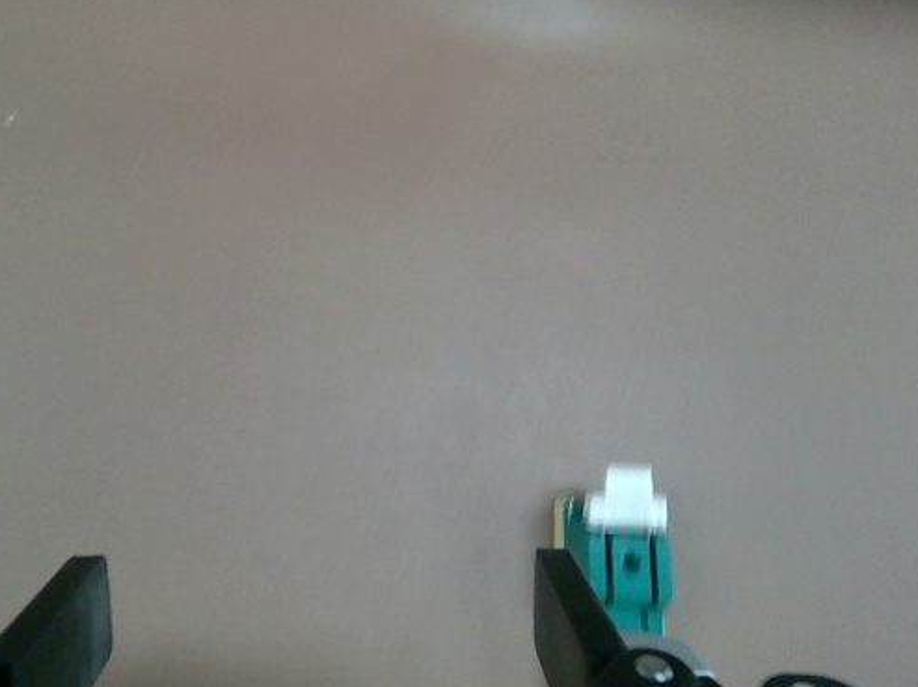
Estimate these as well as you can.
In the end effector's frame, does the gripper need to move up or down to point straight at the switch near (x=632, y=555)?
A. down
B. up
A
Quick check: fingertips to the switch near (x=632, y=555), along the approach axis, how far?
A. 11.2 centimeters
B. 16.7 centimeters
B
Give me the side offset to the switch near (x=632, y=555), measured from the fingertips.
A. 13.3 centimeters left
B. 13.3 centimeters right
B
